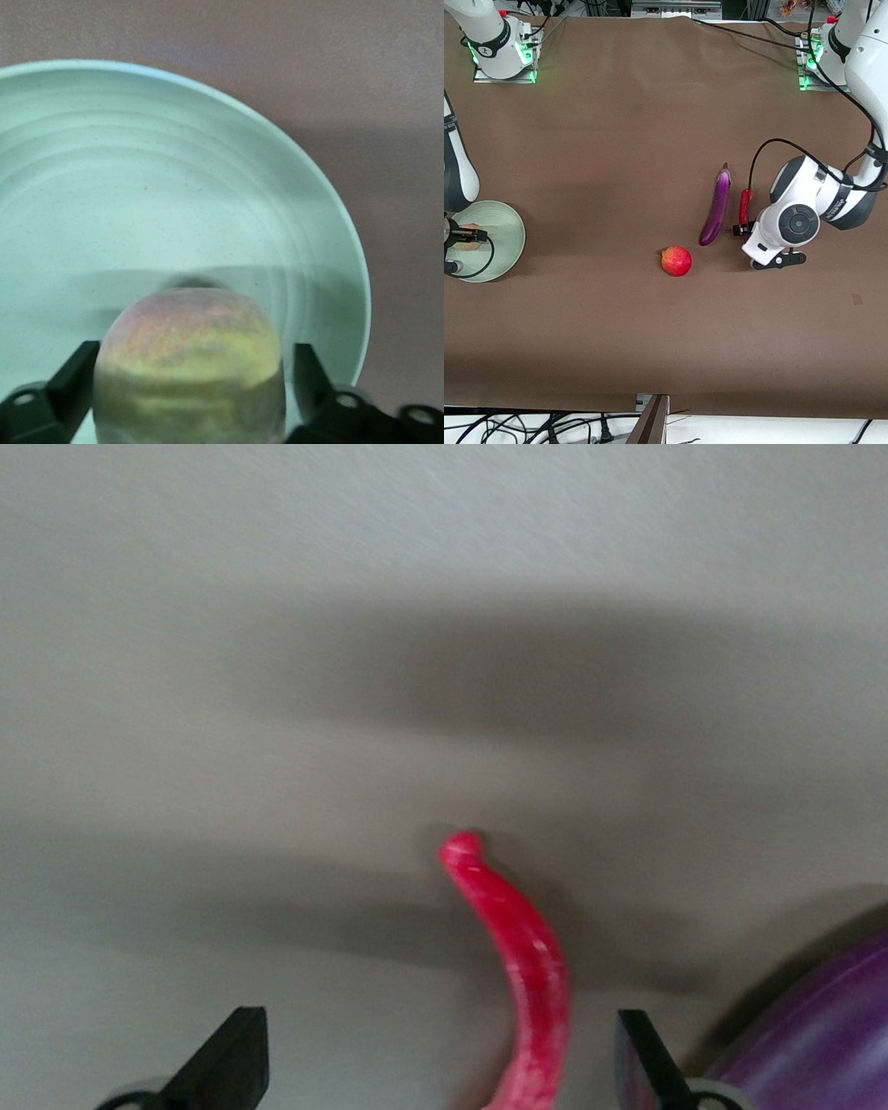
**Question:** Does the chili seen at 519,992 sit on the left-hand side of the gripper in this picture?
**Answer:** No.

